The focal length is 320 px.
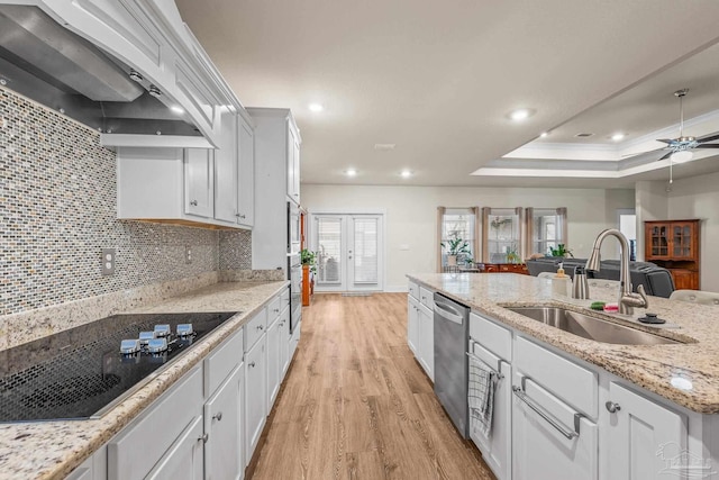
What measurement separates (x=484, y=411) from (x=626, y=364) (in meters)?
0.92

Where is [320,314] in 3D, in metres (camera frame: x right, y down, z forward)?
(-0.65, 1.24, 5.40)

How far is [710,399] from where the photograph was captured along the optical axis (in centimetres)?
69

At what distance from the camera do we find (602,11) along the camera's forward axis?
1.82 m

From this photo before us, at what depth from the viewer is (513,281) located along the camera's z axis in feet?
9.27

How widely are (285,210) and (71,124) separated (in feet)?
5.31

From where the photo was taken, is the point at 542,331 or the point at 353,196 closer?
the point at 542,331

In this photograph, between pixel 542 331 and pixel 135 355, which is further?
pixel 542 331

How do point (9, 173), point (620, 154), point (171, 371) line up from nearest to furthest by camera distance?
point (171, 371) < point (9, 173) < point (620, 154)

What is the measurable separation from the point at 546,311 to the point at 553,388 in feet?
2.33

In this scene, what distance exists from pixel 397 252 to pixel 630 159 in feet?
15.5

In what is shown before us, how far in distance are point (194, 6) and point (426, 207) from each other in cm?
651

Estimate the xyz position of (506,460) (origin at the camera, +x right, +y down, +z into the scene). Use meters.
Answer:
(0.67, 1.01, 1.49)

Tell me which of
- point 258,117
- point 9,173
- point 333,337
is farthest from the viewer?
point 333,337

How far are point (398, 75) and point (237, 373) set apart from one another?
2364 mm

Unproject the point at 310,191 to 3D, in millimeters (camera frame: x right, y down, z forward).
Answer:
(-1131, -1118, 7508)

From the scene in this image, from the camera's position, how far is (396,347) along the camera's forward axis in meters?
3.70

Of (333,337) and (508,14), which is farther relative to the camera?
(333,337)

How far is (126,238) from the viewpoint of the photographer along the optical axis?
1.68 meters

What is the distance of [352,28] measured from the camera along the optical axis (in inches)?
78.7

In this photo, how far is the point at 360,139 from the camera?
13.8 feet

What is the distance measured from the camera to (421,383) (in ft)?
9.09

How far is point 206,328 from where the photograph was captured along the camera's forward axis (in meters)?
1.28
